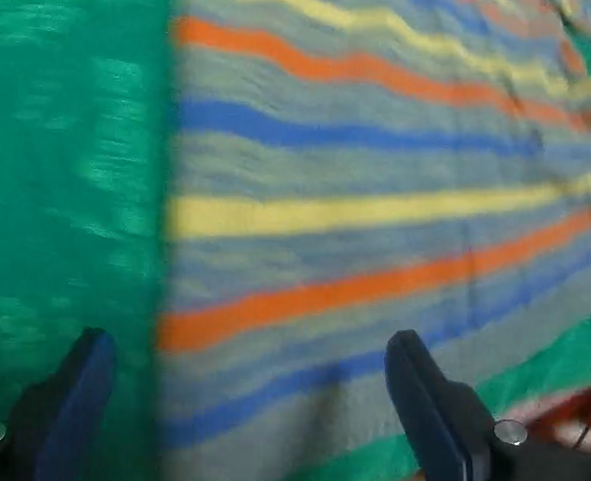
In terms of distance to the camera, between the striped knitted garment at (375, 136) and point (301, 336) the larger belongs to the striped knitted garment at (375, 136).
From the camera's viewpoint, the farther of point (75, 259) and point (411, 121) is point (411, 121).
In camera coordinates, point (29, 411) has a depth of 0.07 meters.
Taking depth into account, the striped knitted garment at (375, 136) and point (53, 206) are 0.12 meters apart.
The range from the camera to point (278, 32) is 0.16 meters.
